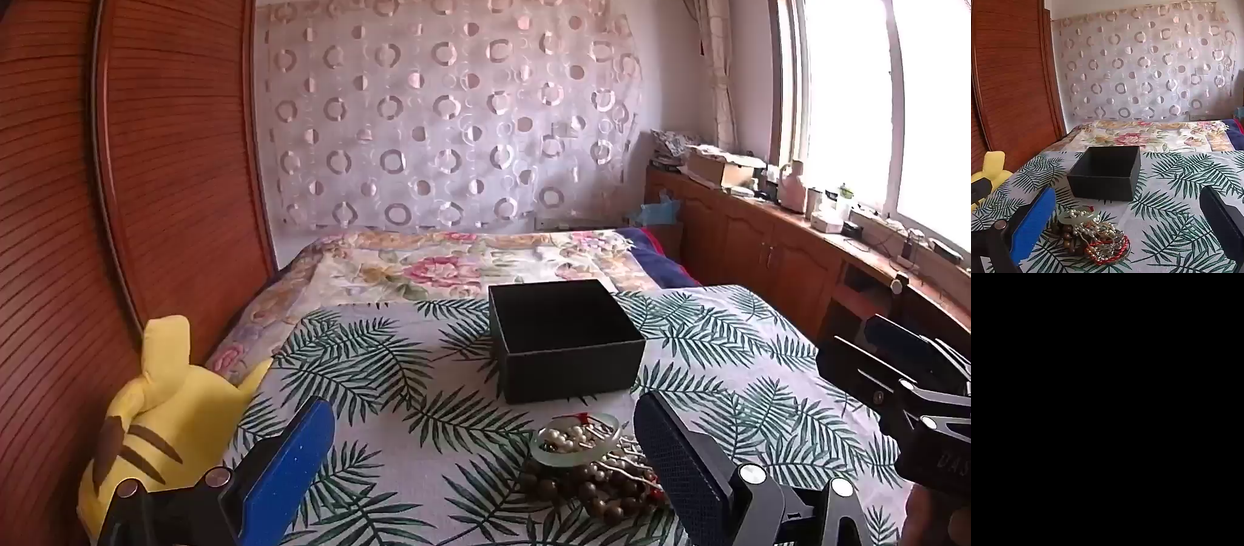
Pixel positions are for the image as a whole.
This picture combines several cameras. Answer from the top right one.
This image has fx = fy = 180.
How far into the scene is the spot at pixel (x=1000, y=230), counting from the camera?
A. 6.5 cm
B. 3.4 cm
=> A
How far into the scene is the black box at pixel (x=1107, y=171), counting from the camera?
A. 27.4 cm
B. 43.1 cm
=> B
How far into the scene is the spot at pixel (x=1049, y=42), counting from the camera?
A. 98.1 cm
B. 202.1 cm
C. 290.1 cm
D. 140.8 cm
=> B
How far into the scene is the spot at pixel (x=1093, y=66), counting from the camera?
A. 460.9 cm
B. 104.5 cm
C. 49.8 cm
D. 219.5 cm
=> D
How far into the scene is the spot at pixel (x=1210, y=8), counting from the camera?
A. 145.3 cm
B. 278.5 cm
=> A
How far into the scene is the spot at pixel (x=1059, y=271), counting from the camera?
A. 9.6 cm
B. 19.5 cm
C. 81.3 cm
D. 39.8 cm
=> B
